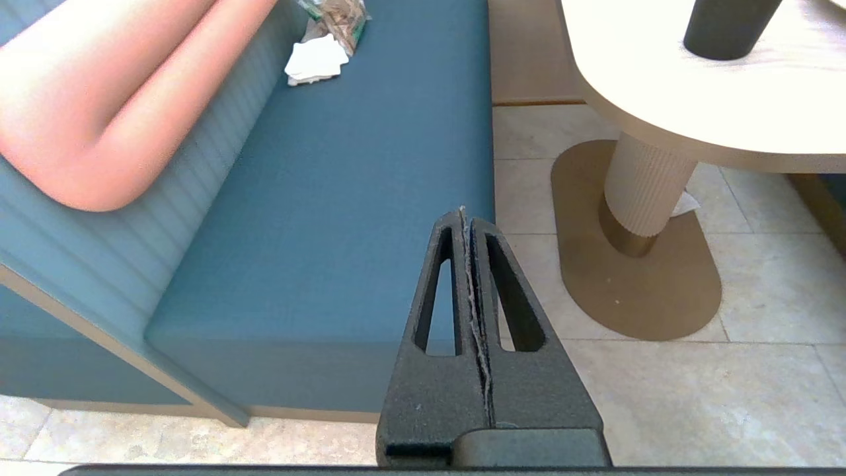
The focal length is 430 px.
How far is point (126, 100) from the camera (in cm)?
63.4
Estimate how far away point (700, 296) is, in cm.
104.0
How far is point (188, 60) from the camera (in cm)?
73.3
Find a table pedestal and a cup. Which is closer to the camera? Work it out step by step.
Table pedestal: pixel (644, 192), depth ≈ 98.7 cm
Cup: pixel (723, 26), depth ≈ 40.0 cm
Compare the depths: 40.0 < 98.7
Closer to the camera: cup
